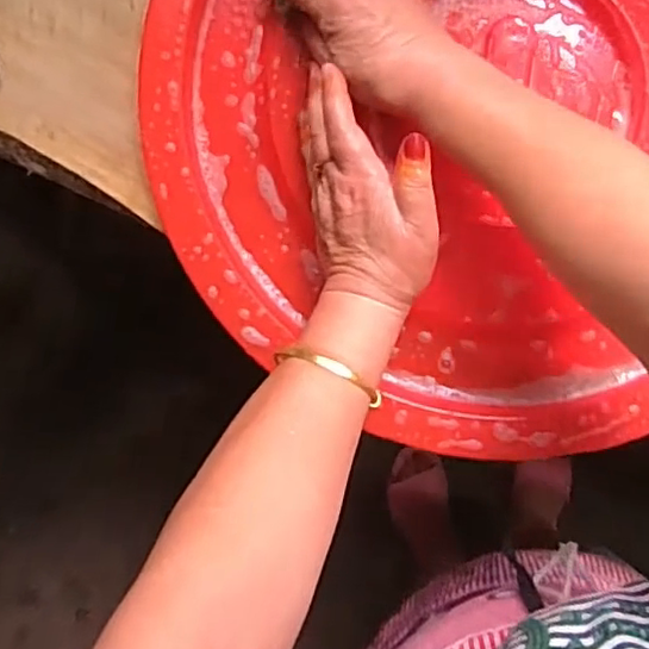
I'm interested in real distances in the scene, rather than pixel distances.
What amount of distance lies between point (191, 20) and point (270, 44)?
55 millimetres

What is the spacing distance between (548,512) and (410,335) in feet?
3.125

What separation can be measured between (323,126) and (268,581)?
244 mm

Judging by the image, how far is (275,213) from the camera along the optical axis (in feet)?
1.561

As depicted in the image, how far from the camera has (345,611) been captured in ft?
3.993

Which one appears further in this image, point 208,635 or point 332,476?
point 332,476

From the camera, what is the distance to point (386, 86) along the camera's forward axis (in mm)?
393

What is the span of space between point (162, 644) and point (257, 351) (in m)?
0.194

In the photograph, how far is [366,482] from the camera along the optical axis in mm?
1237

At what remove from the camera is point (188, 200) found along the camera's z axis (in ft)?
1.496

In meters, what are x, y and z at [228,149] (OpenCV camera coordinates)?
(-0.065, -0.124, 0.471)

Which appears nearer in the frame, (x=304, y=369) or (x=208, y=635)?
(x=208, y=635)

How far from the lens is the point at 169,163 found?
0.453 metres

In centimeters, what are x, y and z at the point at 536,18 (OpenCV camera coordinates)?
(15.3, -22.1, 45.5)

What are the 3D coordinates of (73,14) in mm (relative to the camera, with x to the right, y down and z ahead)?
(-181, -227, 488)

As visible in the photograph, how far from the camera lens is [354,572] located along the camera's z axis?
48.39 inches

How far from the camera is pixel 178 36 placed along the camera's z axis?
446 millimetres

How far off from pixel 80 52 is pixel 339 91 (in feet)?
0.696

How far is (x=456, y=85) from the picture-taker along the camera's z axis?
370 millimetres
